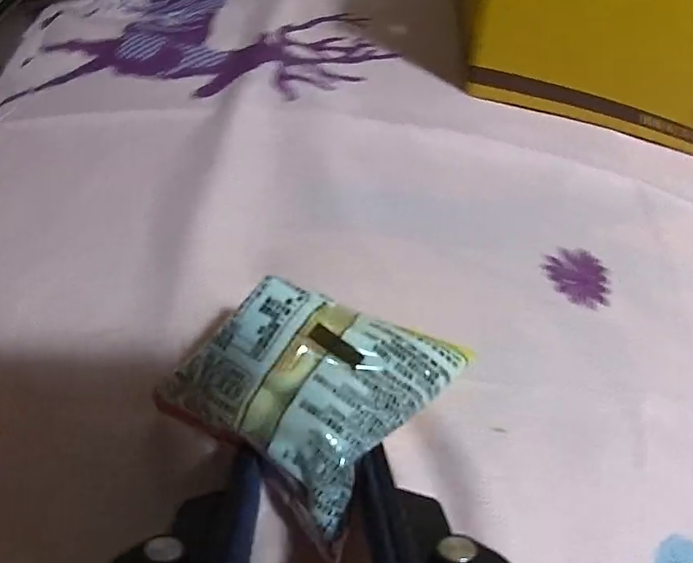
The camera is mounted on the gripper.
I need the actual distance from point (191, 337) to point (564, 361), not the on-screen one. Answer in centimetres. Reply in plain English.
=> approx 11.6 cm
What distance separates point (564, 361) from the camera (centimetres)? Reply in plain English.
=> Around 14.2 cm.
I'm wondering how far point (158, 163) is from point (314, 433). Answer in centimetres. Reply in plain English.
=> Estimated: 13.6 cm.
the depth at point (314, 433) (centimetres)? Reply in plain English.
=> Point (314, 433) sits about 10.2 cm away.
